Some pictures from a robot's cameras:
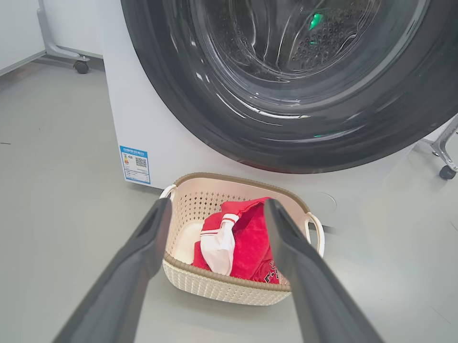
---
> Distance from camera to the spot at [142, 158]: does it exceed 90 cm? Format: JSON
{"answer": false}
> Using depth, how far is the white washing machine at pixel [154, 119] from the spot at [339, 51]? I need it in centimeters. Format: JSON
{"answer_cm": 33.3}
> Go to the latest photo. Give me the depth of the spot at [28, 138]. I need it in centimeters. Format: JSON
{"answer_cm": 55.8}
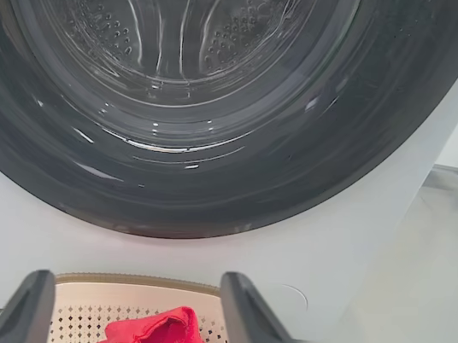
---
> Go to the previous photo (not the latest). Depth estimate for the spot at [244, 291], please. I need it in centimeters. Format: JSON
{"answer_cm": 33.6}
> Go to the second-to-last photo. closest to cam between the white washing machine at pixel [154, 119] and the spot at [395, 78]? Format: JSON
{"answer": "spot at [395, 78]"}
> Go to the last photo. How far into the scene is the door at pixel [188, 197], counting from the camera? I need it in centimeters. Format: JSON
{"answer_cm": 41.7}
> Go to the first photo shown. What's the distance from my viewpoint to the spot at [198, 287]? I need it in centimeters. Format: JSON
{"answer_cm": 35.4}
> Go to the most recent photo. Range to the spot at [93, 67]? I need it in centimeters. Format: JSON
{"answer_cm": 39.8}
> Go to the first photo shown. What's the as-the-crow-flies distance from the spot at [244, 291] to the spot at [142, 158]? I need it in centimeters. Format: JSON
{"answer_cm": 34.4}
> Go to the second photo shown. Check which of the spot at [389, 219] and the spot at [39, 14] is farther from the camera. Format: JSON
{"answer": "spot at [389, 219]"}
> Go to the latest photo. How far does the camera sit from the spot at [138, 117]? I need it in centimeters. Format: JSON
{"answer_cm": 42.0}
